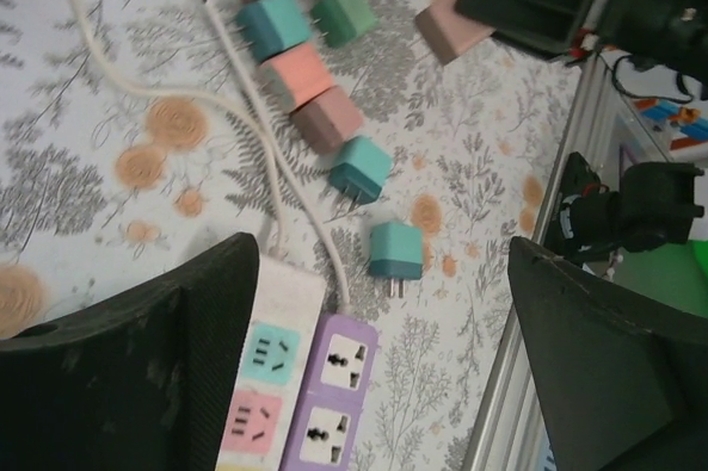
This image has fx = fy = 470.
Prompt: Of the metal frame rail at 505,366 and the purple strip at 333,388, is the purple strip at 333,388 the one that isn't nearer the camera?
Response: No.

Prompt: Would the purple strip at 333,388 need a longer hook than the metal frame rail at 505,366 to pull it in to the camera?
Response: No.

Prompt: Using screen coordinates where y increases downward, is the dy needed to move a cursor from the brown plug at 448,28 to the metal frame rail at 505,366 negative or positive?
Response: Positive.

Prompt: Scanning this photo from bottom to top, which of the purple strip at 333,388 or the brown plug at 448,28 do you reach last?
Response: The brown plug.

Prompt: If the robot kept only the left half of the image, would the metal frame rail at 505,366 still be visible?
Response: No.

